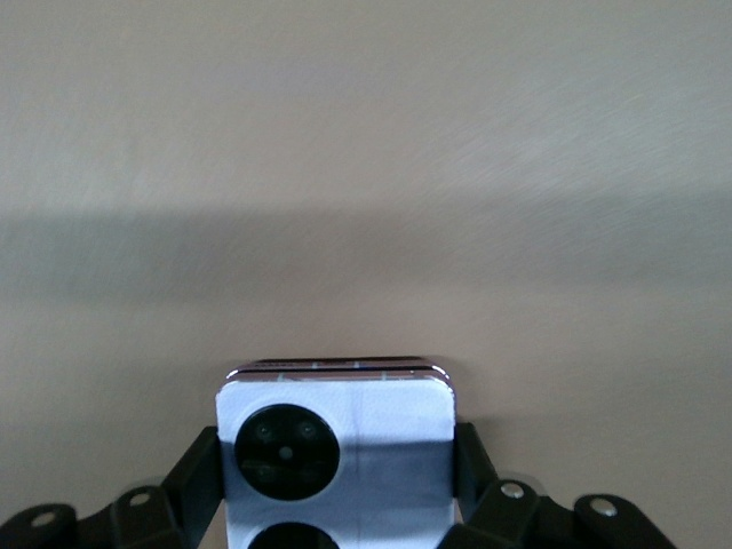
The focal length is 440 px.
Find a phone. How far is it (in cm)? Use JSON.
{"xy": [336, 445], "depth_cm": 13.3}
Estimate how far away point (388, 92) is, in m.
0.14
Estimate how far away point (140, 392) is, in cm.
15.2
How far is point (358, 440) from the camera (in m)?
0.13
